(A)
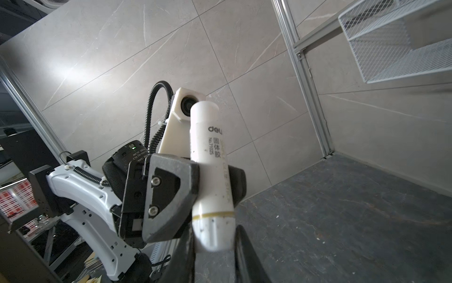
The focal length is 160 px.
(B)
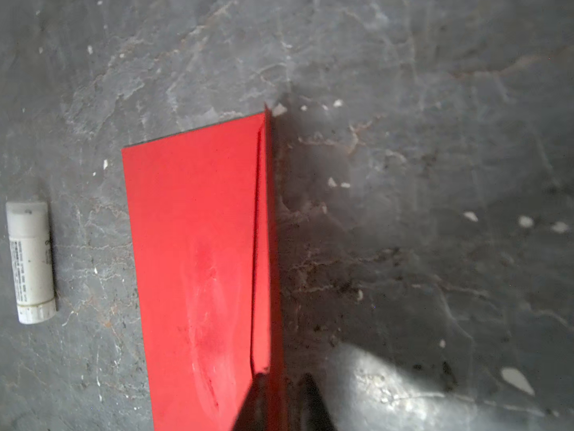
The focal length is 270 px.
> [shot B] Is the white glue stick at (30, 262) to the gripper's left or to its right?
Left.
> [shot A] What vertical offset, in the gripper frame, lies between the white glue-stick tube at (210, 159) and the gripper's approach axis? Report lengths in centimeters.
Up: 3.6 centimeters.
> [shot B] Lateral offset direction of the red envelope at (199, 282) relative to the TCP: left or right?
Left.
